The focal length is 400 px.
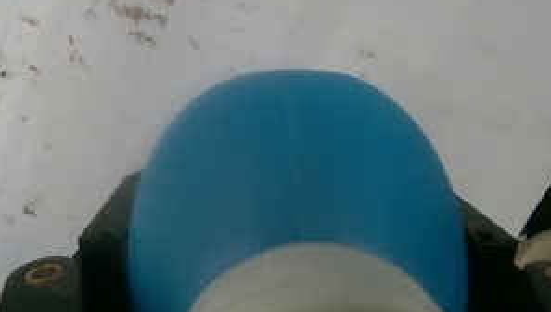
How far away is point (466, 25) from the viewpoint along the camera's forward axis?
0.741ft

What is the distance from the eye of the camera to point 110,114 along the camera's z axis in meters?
0.213

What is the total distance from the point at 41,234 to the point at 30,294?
18.6 centimetres

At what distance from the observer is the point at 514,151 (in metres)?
0.239

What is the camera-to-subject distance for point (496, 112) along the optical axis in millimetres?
235

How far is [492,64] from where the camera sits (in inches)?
9.07

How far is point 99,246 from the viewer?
0.243 ft

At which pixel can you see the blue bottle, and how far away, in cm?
[294,177], 7.0 cm

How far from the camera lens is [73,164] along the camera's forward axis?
0.705ft

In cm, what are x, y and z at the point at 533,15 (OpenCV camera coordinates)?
(13.5, -7.4, 22.8)

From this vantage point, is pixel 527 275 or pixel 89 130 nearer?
pixel 527 275

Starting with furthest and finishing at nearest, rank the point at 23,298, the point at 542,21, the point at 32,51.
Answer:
the point at 542,21 → the point at 32,51 → the point at 23,298

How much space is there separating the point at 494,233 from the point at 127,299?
7.4 cm

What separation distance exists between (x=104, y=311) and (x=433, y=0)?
21.8 cm

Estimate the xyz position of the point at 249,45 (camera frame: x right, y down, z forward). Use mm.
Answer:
(-14, -58, 216)

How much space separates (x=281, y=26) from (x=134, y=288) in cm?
17.3

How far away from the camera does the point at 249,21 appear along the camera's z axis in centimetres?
21.4

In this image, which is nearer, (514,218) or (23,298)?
(23,298)
